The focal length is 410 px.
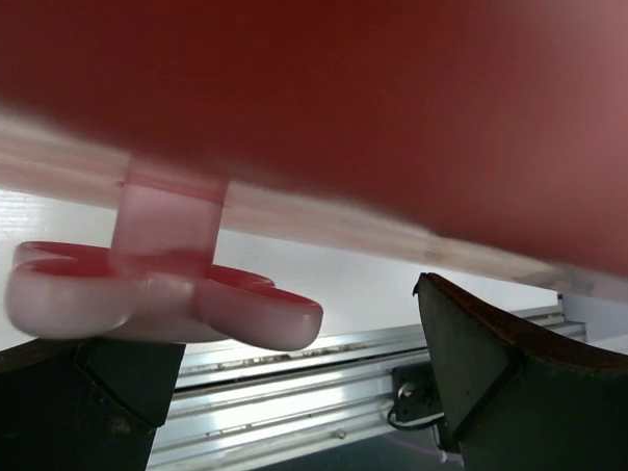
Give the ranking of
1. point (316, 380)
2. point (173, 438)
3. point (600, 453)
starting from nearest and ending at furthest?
1. point (600, 453)
2. point (173, 438)
3. point (316, 380)

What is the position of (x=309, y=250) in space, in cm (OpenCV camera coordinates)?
(-0.5, 1.7, 48.8)

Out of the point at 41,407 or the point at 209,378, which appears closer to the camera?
the point at 41,407

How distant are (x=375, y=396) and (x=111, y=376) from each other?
466mm

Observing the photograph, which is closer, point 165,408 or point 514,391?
point 514,391

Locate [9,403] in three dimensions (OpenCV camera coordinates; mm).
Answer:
(-47, 26, 64)

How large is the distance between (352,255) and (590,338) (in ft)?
1.55

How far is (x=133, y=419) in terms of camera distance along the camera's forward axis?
0.10 meters

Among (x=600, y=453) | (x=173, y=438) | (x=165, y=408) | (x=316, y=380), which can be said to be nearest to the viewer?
(x=600, y=453)

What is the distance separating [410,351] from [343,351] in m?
0.10

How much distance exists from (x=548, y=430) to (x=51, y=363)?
0.284ft

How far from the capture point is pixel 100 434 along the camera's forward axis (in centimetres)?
8.8

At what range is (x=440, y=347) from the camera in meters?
0.13

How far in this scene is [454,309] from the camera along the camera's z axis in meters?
0.11

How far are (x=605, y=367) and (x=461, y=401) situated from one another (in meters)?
0.05

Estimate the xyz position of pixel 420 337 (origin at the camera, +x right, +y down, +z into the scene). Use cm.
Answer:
(14.4, 13.8, 54.6)

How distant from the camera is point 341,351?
0.49m

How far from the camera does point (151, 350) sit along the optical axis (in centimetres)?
11.4

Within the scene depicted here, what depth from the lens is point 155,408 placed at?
11.6 cm

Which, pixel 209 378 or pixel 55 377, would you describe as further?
pixel 209 378

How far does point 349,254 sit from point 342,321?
8.4 cm

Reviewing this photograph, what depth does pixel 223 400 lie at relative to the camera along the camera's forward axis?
1.419 feet

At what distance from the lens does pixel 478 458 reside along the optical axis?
3.74 inches
